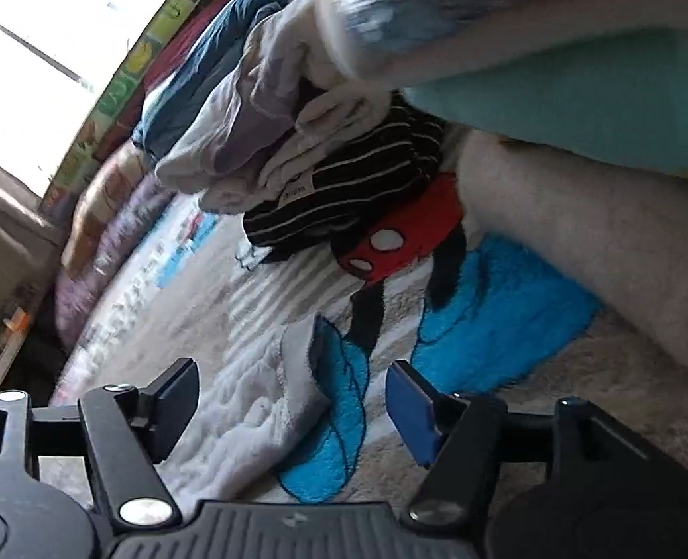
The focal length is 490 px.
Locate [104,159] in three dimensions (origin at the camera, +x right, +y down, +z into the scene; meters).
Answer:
(-0.878, -0.441, 1.631)

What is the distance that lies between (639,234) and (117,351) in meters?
0.777

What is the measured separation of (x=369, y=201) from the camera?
293 millimetres

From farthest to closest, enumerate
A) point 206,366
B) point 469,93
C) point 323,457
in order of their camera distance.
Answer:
point 206,366
point 323,457
point 469,93

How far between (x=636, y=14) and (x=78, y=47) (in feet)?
6.388

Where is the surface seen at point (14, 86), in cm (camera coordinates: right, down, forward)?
(-128.0, -75.4, 151.2)

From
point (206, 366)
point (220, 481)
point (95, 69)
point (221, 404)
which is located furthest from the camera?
point (95, 69)

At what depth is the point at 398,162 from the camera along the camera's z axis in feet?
0.881

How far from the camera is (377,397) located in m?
0.202

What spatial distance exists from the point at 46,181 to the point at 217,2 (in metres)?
0.994

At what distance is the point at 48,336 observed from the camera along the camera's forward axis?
2.055 meters

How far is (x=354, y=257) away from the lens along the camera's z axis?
0.289 meters

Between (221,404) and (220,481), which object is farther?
(221,404)

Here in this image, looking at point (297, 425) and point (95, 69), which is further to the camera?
point (95, 69)

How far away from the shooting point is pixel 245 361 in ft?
1.082

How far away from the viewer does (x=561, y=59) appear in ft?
0.278

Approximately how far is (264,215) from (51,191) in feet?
5.511

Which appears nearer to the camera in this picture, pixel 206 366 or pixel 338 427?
pixel 338 427

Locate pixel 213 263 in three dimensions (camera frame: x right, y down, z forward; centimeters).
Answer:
(-14.5, -1.8, 53.6)

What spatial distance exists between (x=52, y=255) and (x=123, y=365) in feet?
4.689

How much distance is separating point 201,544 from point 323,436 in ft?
0.548

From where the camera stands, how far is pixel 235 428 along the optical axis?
0.284 m

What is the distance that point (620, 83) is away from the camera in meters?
0.077
